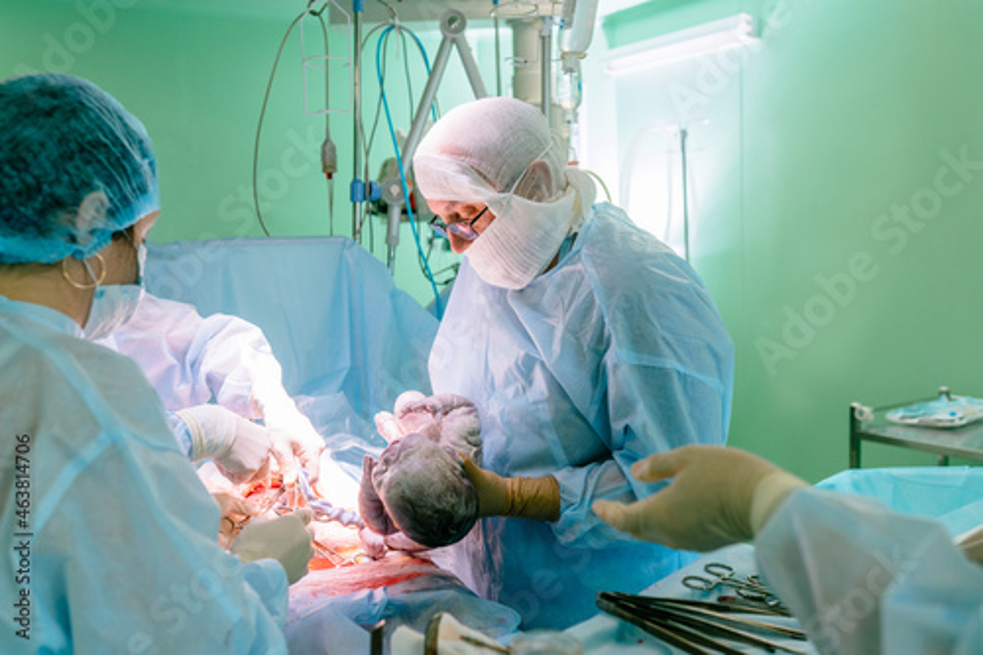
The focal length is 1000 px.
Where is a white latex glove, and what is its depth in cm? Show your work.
Pixel: (700, 498)
Endpoints: (596, 514), (805, 482)
Span in pixels = sqrt((805 - 596)^2 + (514 - 482)^2) = 211 px
True span ≈ 18.8 cm
Depth = focal length * true span / span in pixels = 1000 * 18.8 / 211 = 89.1 cm
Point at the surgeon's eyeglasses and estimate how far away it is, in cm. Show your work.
Pixel: (457, 227)
Endpoints: (431, 229), (484, 213)
Span in pixels = sqrt((484 - 431)^2 + (229 - 213)^2) = 55 px
True span ≈ 7.6 cm
Depth = focal length * true span / span in pixels = 1000 * 7.6 / 55 = 138.2 cm
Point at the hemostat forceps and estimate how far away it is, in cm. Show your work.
Pixel: (730, 581)
Endpoints: (685, 577), (777, 596)
Span in pixels = sqrt((777 - 685)^2 + (596 - 577)^2) = 94 px
True span ≈ 10.6 cm
Depth = focal length * true span / span in pixels = 1000 * 10.6 / 94 = 112.8 cm
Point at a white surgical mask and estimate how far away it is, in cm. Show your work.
Pixel: (527, 235)
Endpoints: (478, 274), (590, 183)
Span in pixels = sqrt((590 - 478)^2 + (274 - 183)^2) = 144 px
True span ≈ 19.3 cm
Depth = focal length * true span / span in pixels = 1000 * 19.3 / 144 = 134.0 cm
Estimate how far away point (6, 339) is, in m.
0.91
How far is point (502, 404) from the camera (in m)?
1.39
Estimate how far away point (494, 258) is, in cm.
136.1
